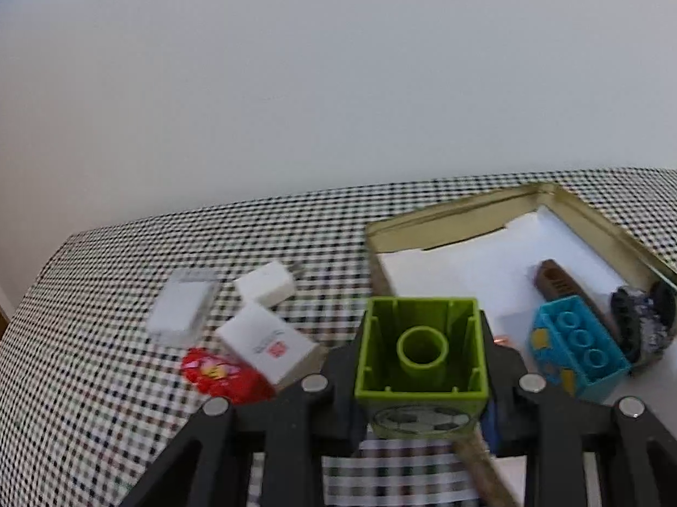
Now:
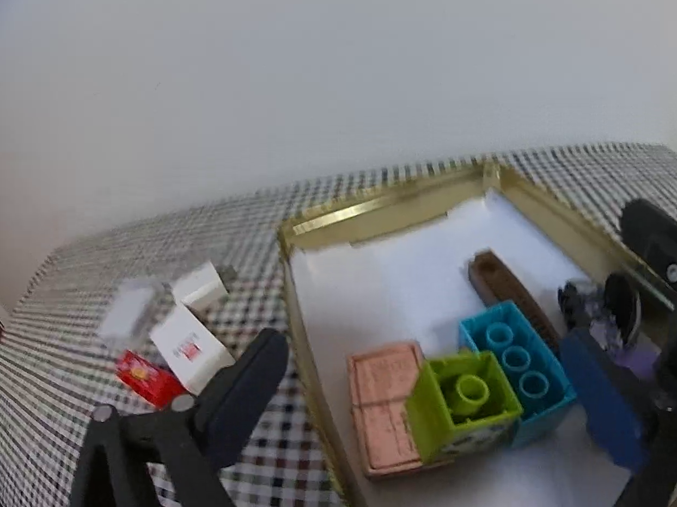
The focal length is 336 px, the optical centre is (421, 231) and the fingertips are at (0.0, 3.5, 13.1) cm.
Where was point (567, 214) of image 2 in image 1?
[615, 231]
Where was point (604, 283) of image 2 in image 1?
[648, 290]
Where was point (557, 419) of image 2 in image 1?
[614, 383]
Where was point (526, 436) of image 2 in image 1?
[592, 394]
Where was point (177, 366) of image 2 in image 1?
[261, 364]
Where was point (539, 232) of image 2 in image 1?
[586, 246]
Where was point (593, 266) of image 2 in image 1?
[635, 278]
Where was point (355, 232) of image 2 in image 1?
[426, 239]
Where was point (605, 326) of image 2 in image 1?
[652, 322]
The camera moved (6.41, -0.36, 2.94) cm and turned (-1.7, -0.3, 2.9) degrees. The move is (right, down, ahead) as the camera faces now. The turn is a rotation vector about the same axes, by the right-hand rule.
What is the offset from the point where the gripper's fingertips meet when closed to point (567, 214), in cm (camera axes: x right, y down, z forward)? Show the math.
Same point in image 1: (615, 231)
Lens distortion: too large to triangulate
Estimated depth ≈ 23.6 cm
Right of the camera ≈ 11.1 cm
Down from the camera ≈ -1.3 cm
Offset = (right, down, depth) − fingertips = (11.1, -1.3, 23.6) − (0.0, 3.5, 13.1) = (11.1, -4.8, 10.5) cm
Between the fingers? no
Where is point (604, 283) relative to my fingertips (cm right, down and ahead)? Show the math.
Same point in image 1: (648, 290)
Lens distortion: too large to triangulate
Estimated depth ≈ 21.1 cm
Right of the camera ≈ 13.0 cm
Down from the camera ≈ 3.7 cm
Offset = (right, down, depth) − fingertips = (13.0, 3.7, 21.1) − (0.0, 3.5, 13.1) = (13.0, 0.2, 8.0) cm
Between the fingers? no
